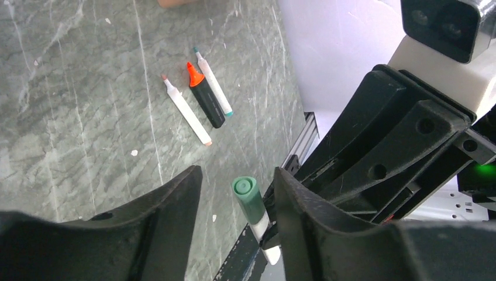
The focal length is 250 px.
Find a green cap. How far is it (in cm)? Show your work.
Pixel: (245, 187)
Endpoints: (239, 203), (260, 194)
Span in pixels = sqrt((260 - 239)^2 + (203 - 194)^2) = 23 px
True span: about 1.1 cm
Depth = focal length * true span / span in pixels = 250 * 1.1 / 23 = 12.0 cm
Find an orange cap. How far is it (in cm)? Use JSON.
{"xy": [197, 77], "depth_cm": 32.4}
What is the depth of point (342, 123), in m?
0.156
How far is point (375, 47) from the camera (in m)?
0.578
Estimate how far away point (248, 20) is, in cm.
45.9
